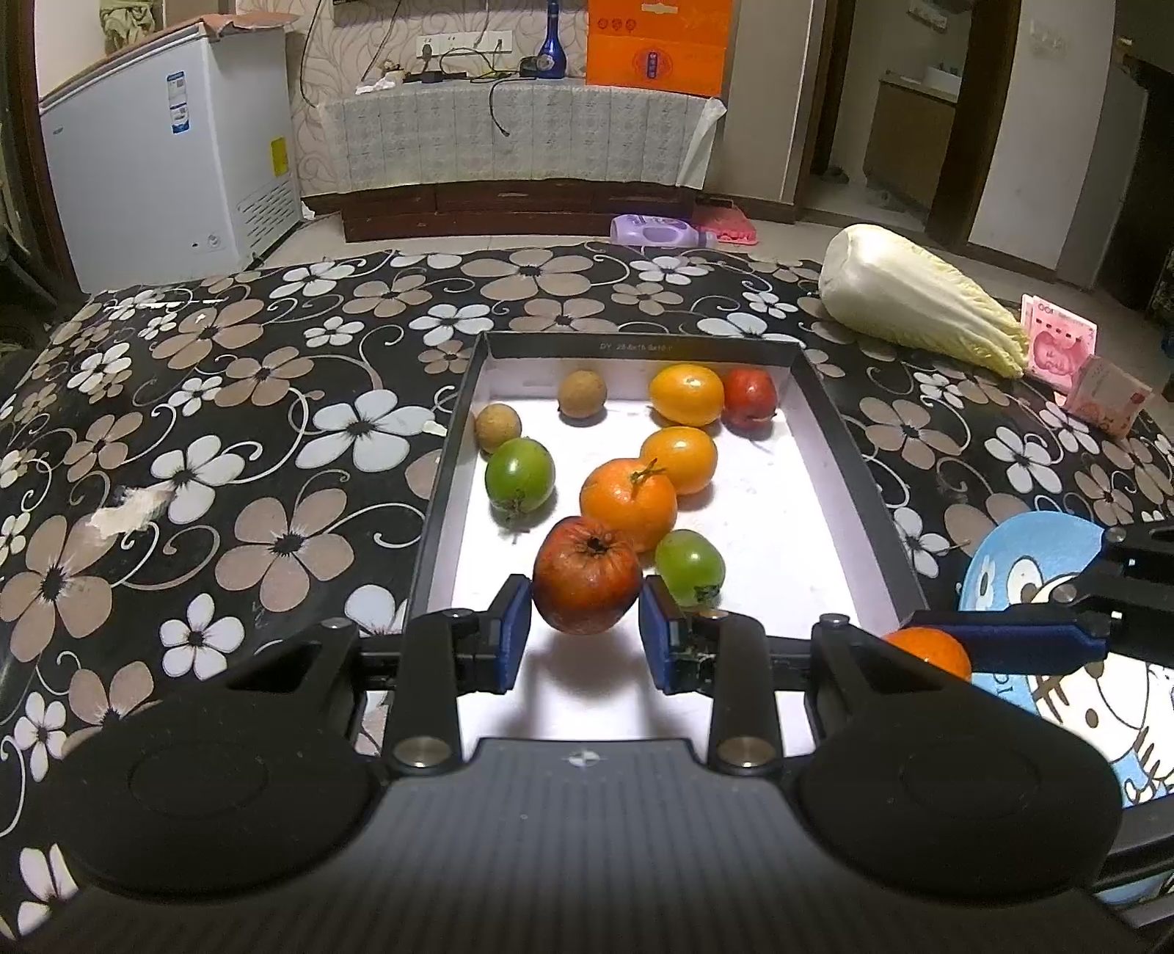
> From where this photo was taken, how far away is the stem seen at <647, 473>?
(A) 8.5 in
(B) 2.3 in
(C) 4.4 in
(A) 8.5 in
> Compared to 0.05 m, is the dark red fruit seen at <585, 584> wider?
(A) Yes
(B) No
(B) No
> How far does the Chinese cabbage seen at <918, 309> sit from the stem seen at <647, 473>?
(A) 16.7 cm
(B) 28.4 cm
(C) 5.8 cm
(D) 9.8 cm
(B) 28.4 cm
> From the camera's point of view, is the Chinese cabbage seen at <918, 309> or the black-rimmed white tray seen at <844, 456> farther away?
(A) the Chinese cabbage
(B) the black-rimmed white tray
(A) the Chinese cabbage
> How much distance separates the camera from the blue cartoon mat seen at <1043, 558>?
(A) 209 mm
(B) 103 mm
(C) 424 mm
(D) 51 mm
(A) 209 mm
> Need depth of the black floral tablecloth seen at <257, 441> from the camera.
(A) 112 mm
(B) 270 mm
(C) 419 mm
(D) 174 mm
(B) 270 mm
